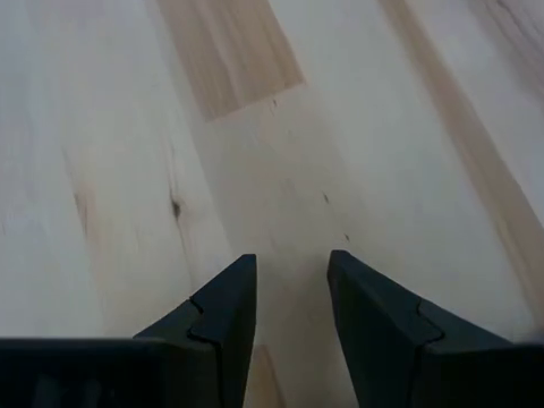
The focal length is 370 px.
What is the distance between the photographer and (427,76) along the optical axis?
10.8 centimetres

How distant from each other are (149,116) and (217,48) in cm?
3.0

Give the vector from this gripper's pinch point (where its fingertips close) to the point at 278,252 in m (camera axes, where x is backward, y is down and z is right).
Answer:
(0.006, -0.007, -0.005)

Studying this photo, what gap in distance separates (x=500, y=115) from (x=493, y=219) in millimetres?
30

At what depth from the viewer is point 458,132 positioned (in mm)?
104

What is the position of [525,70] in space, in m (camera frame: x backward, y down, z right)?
(-0.105, -0.038, 0.072)

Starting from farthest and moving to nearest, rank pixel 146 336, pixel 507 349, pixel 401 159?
pixel 401 159 → pixel 146 336 → pixel 507 349

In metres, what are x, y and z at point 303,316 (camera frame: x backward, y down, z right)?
(-0.100, 0.031, 0.008)

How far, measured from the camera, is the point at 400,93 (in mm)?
108

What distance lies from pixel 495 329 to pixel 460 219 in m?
0.029

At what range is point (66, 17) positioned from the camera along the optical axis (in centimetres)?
12.3

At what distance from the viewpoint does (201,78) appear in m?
0.114

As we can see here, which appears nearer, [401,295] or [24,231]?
[401,295]

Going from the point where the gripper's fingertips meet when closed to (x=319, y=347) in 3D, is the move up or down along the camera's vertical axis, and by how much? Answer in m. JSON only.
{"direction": "down", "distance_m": 0.018}

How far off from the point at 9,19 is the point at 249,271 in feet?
0.405

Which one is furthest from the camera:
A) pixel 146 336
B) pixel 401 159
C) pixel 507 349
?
pixel 401 159

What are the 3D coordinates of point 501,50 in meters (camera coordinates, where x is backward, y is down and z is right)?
(-0.107, -0.044, 0.066)

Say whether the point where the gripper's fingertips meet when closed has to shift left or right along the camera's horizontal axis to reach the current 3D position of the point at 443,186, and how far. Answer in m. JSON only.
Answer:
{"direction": "right", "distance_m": 0.040}

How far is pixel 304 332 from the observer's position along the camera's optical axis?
99 millimetres

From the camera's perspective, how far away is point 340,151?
106 millimetres

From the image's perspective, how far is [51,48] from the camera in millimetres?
122

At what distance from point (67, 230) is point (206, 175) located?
0.152ft

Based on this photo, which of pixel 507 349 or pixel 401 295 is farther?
pixel 401 295

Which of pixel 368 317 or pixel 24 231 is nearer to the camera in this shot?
pixel 368 317

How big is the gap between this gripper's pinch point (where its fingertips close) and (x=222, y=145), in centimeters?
4.4

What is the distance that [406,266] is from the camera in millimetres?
99
